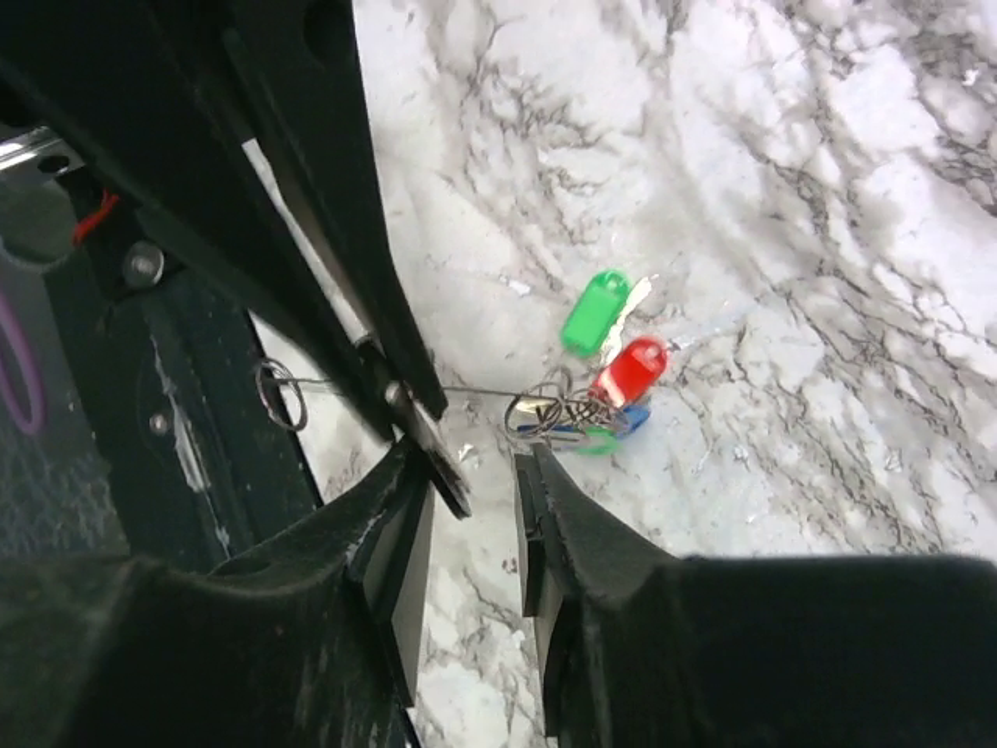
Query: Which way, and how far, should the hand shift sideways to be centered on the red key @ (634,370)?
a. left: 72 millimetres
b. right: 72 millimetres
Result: b.
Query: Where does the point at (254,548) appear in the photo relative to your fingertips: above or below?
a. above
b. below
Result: b.
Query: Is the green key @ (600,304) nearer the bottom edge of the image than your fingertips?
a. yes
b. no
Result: b.
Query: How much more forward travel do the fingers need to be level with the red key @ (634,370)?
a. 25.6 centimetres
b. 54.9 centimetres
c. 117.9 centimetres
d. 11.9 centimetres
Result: d.
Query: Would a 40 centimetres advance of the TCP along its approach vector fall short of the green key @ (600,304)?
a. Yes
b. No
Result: b.
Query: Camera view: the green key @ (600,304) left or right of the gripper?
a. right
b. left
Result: a.
